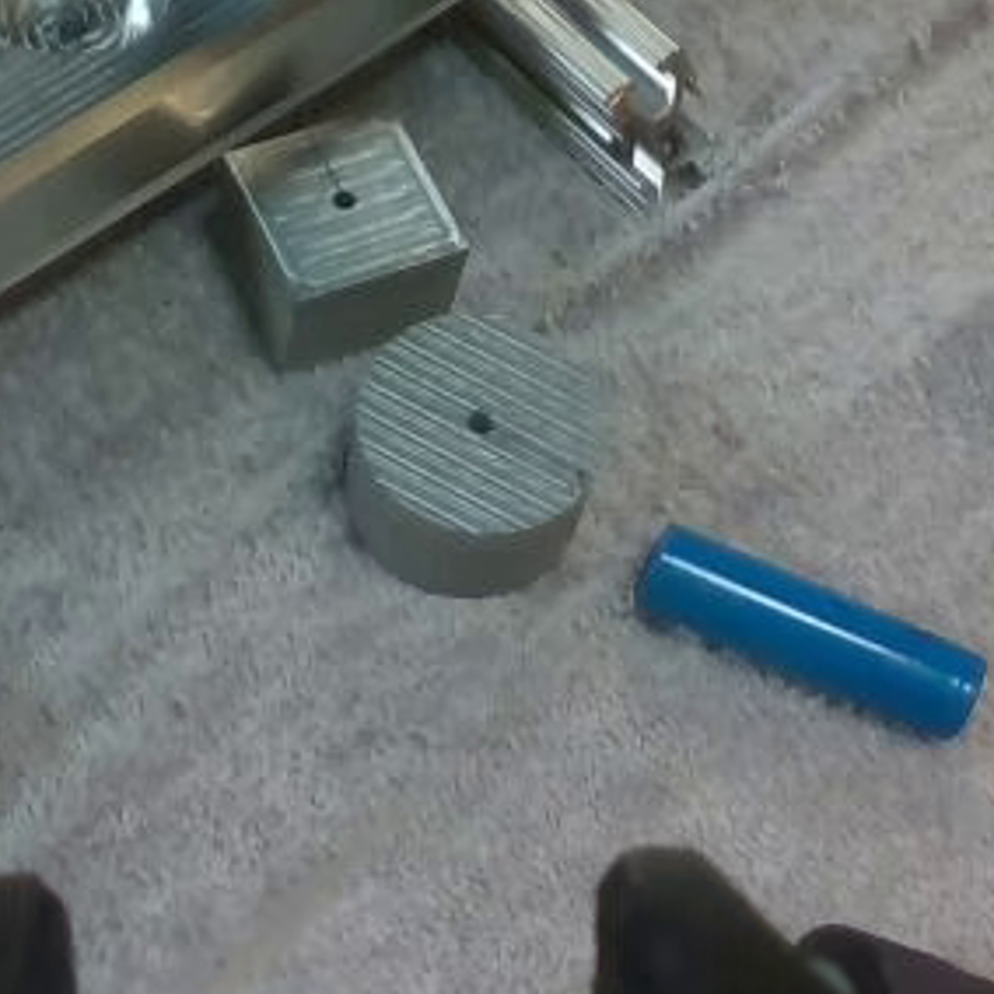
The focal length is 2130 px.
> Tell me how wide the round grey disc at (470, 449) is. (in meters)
Around 0.045 m
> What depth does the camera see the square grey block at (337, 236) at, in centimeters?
Around 41.8 cm
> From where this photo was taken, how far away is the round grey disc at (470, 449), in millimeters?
Around 395 mm
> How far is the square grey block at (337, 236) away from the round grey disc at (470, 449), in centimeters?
Around 5.3 cm
